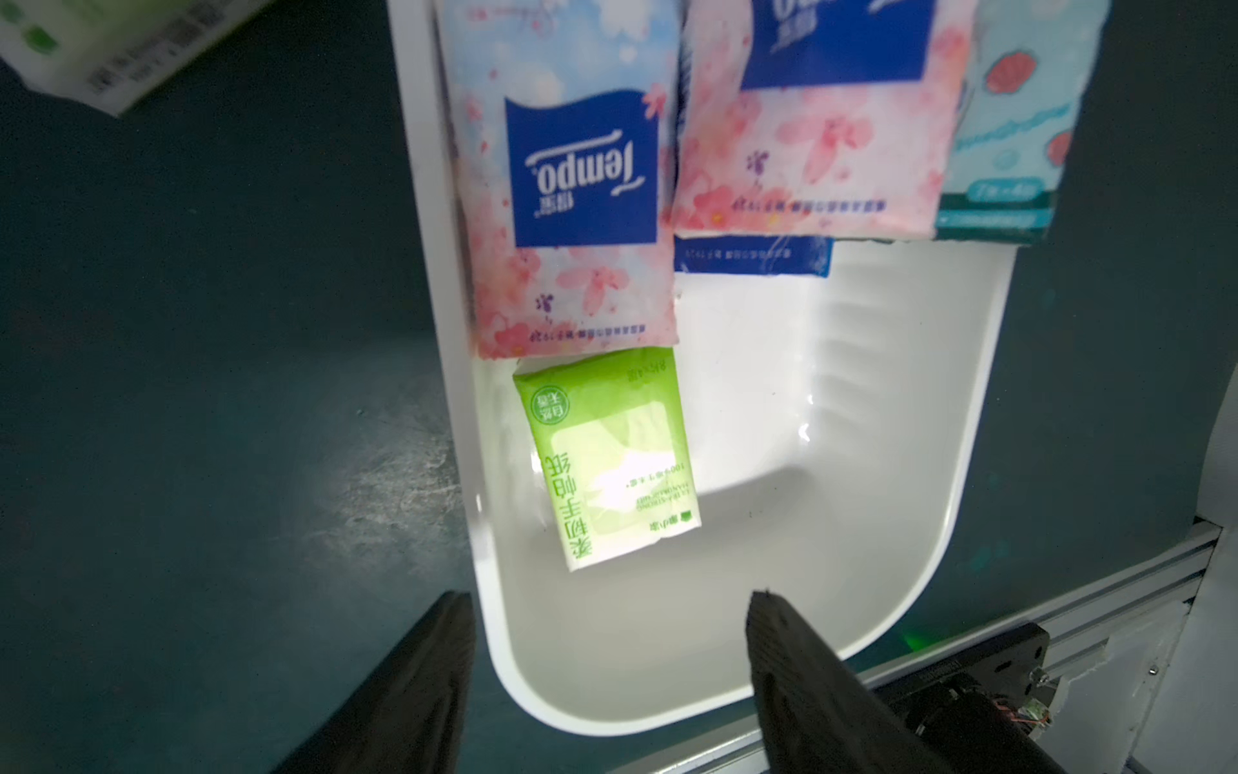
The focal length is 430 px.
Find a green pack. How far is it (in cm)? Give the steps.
Location: (607, 455)
Edges: (543, 473), (685, 431)
Size in the image = √((685 - 543)² + (473 - 431)²) = 148 px
Real size ≈ 4.8 cm
Depth = focal length × real size / size in the image = 430 × 4.8 / 148 = 13.9 cm
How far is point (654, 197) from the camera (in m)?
0.095
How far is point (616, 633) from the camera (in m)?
0.160
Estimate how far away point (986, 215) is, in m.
0.105
